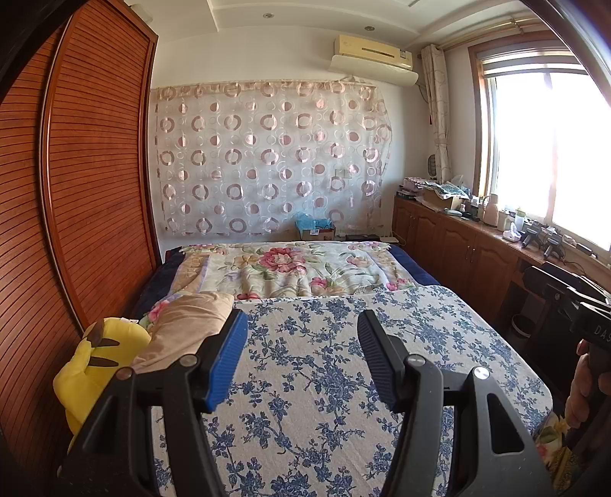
Operator: Which of pixel (153, 272) and pixel (214, 203) is at the greater distance from the camera?
Robot: pixel (214, 203)
Operator: Compute the depth of pixel (379, 158) in camera coordinates.
Robot: 6.7 ft
Operator: how far pixel (379, 158) from pixel (407, 301)
Robot: 6.2 ft
Operator: How far is pixel (407, 301) from where the picture was taken?
Robot: 1.7 ft
Operator: What distance is pixel (308, 275) from the camera at?
Robot: 3.9 ft
Operator: Depth estimate for pixel (260, 204), please.
Robot: 6.8 ft
